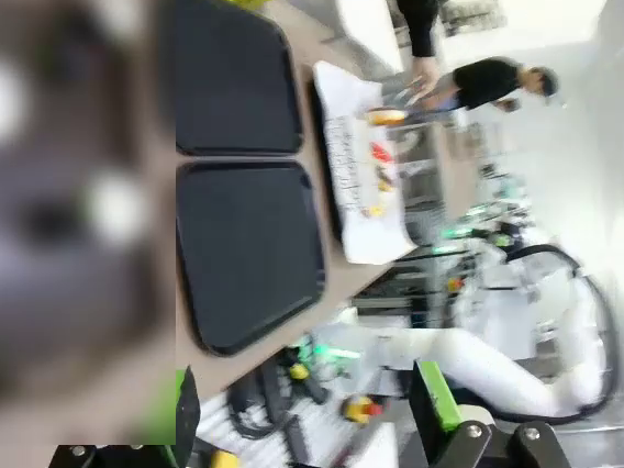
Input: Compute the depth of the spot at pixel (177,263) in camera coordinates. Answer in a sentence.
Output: The spot at pixel (177,263) is at a depth of 0.467 m.
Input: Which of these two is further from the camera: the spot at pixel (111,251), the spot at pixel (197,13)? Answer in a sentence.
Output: Between the spot at pixel (111,251) and the spot at pixel (197,13), the object deeper in the scene is the spot at pixel (197,13).
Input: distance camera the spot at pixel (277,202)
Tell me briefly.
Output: The depth of the spot at pixel (277,202) is 0.665 m.
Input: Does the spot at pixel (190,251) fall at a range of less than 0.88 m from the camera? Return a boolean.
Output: true
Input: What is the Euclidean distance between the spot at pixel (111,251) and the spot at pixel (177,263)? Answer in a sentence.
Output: The vector from the spot at pixel (111,251) to the spot at pixel (177,263) has a length of 0.099 m.
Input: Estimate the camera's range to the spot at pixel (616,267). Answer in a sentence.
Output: The spot at pixel (616,267) lies at roughly 2.963 m from the camera.
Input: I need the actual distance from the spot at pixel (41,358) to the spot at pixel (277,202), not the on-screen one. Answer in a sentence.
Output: distance from the spot at pixel (41,358) to the spot at pixel (277,202) is roughly 0.449 m
